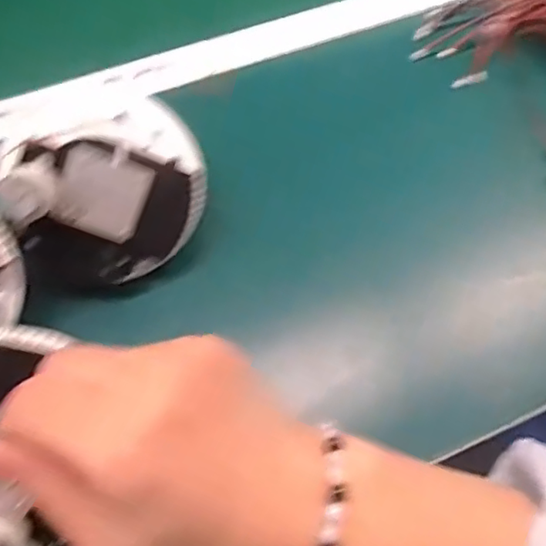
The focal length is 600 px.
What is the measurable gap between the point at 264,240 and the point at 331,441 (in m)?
0.346

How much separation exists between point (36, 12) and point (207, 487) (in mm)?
987

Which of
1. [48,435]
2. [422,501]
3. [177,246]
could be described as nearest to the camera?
[48,435]

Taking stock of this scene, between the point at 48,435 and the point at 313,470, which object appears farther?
the point at 313,470

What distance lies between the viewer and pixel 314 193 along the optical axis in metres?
0.523

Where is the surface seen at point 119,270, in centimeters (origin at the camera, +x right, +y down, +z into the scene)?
(-9.7, -0.2, 39.7)

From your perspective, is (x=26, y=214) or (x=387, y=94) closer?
(x=26, y=214)

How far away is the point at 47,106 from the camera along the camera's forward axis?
1.559 ft

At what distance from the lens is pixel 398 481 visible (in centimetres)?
20.9

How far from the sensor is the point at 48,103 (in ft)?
1.558

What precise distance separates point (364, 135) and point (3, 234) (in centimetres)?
29.4

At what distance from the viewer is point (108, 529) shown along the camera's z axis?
0.554ft

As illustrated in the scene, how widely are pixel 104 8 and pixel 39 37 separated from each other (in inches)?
4.59

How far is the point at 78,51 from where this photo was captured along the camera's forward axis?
3.547 ft

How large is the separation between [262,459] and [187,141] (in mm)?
265

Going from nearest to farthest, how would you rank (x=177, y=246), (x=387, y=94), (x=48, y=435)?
(x=48, y=435), (x=177, y=246), (x=387, y=94)

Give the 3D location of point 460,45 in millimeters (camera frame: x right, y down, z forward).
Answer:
(161, -194, 489)

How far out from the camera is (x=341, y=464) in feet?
0.644

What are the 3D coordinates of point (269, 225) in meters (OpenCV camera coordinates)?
(-0.001, -0.043, 0.530)

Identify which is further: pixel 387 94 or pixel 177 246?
pixel 387 94

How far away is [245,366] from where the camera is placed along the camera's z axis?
19.6 centimetres

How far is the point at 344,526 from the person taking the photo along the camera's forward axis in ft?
0.609

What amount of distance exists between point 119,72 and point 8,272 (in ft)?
0.725
